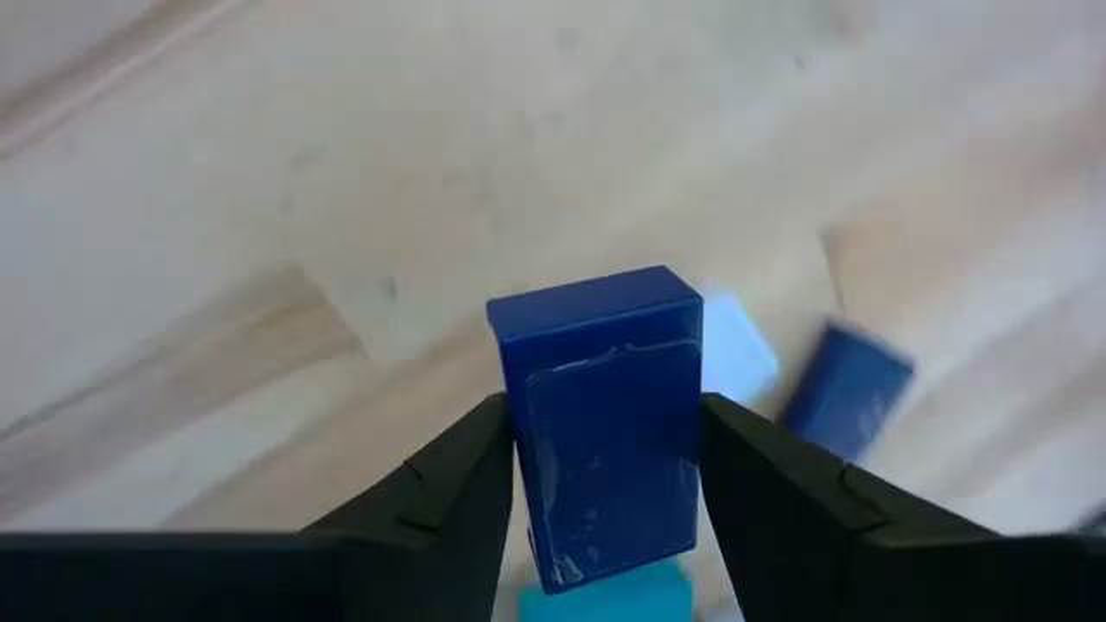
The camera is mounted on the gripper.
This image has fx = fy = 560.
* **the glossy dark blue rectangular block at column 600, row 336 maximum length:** 0.056 m
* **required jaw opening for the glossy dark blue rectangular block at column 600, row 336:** 0.031 m
